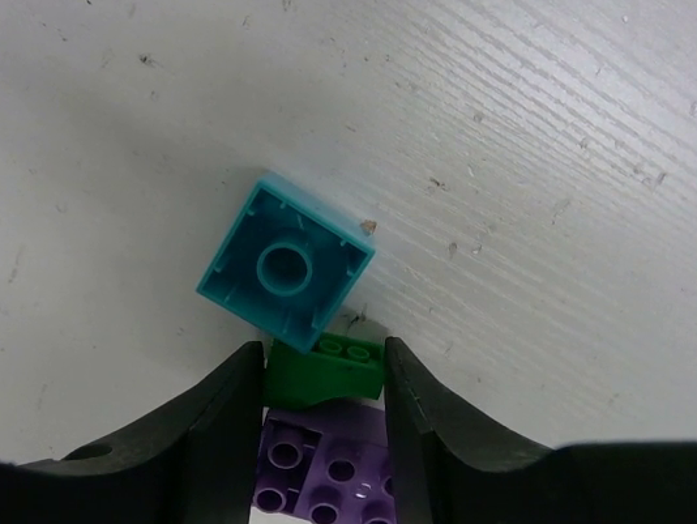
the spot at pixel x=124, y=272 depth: 14.5 centimetres
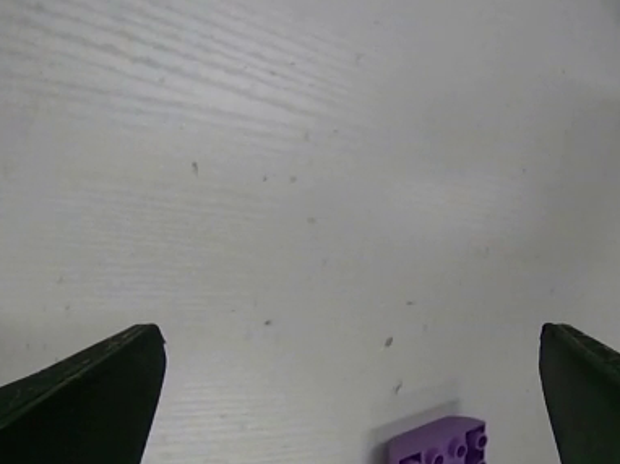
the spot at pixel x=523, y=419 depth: 38.2 centimetres
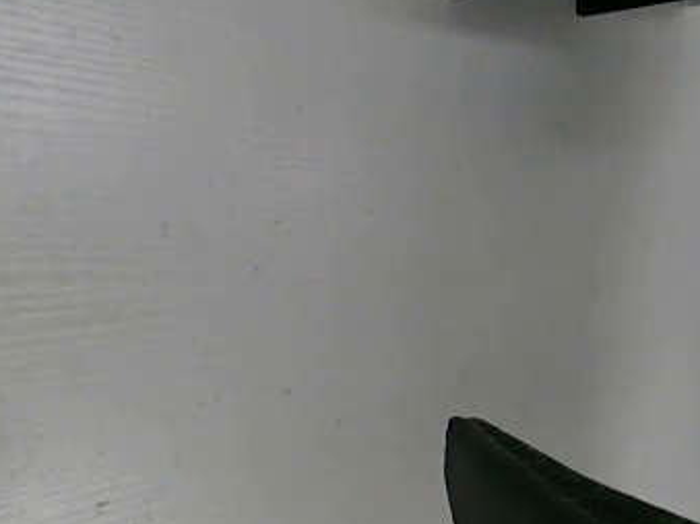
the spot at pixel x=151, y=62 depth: 27.2 centimetres
